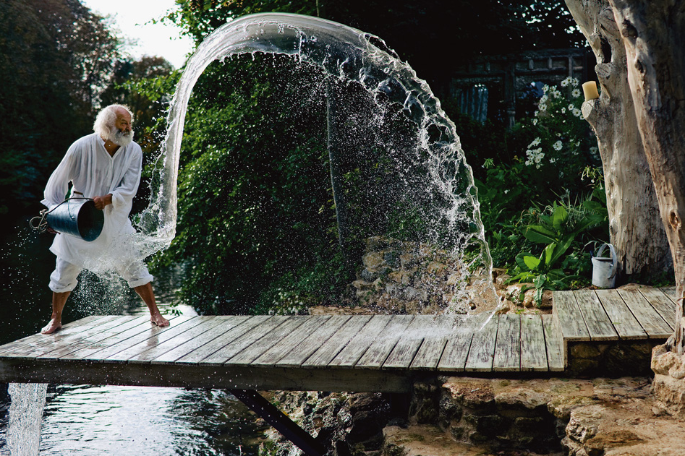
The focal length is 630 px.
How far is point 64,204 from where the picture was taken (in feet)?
13.9

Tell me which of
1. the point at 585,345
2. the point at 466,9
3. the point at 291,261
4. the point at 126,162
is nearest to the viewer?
the point at 585,345

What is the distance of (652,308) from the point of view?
12.8 ft

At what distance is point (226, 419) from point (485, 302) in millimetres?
2686

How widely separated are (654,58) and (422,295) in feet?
14.0

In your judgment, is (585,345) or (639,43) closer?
(639,43)

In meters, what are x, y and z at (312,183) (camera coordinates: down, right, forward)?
(-0.56, -0.37, 7.90)

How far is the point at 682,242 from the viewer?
2.94 meters

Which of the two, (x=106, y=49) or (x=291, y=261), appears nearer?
(x=291, y=261)

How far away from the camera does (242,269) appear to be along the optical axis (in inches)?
335

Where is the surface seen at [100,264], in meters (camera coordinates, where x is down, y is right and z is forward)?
(0.26, -1.76, 4.58)

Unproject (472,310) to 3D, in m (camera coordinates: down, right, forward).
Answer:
(0.75, 1.19, 5.68)

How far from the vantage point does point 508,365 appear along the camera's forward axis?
135 inches

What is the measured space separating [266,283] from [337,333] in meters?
3.97

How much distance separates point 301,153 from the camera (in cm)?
789

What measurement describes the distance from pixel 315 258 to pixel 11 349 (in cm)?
400

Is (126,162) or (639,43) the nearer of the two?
(639,43)

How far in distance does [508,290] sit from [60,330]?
373cm

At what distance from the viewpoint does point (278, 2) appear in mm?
8068

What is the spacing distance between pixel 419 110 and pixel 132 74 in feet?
91.2

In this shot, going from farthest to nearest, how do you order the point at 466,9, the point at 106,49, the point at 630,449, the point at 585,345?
the point at 106,49, the point at 466,9, the point at 585,345, the point at 630,449

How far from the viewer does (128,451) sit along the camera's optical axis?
508cm

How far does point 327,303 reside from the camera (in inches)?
283
